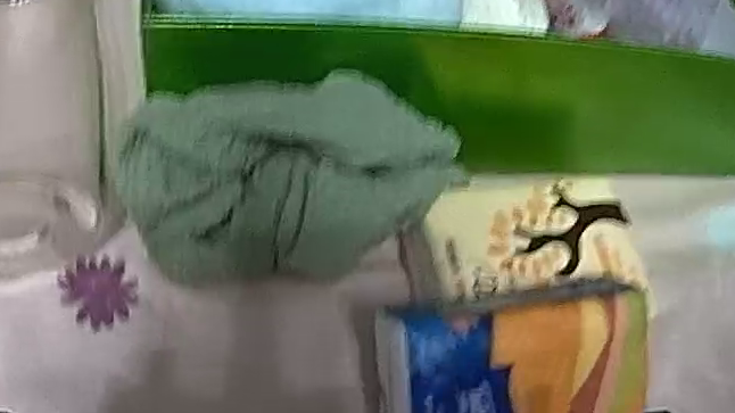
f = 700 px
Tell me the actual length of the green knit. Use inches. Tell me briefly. It's about 4 in long.
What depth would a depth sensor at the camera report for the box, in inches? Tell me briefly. 8 in or so.
